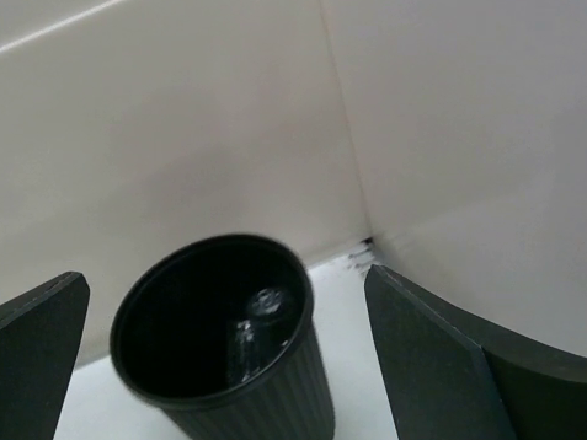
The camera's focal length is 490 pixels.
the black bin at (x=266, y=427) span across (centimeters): 20.3
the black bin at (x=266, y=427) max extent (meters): 0.316
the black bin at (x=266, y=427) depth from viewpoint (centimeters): 51.7
